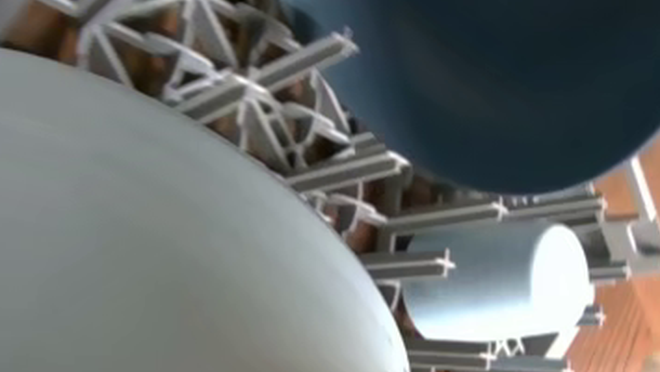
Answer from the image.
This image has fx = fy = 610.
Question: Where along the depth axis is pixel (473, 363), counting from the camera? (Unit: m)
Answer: Roughly 0.283 m.

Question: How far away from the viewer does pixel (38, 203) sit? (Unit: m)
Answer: Roughly 0.069 m.

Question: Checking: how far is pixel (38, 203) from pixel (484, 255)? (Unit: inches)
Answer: Roughly 10.4 in.

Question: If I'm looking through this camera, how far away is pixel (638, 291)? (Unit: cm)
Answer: Roughly 59.6 cm.

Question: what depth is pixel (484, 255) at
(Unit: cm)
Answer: Roughly 30.7 cm.

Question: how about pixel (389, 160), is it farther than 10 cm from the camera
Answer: Yes.

